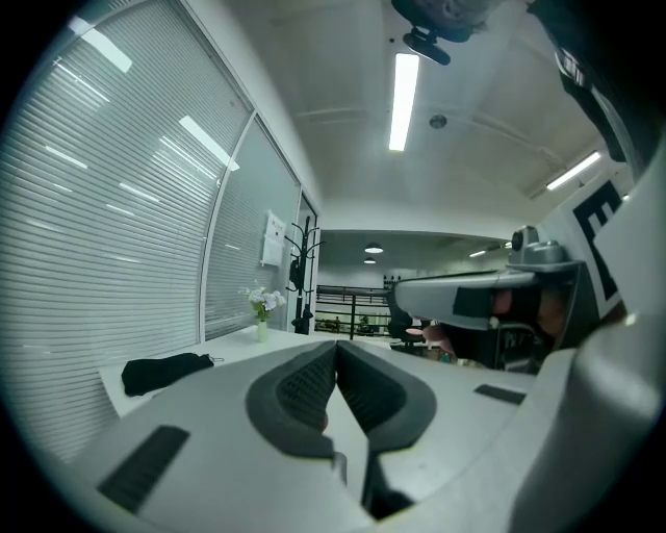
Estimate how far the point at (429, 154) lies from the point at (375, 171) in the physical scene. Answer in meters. ~1.06 meters
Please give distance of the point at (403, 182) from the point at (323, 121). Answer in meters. approx 1.79 meters
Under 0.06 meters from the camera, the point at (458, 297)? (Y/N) N
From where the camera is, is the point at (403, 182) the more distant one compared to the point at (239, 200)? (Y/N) Y
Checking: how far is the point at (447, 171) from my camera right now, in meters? It's 2.46 meters away.
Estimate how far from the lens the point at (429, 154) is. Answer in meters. It's 2.21 meters away.
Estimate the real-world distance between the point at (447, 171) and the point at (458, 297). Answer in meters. My estimate is 3.77 meters.
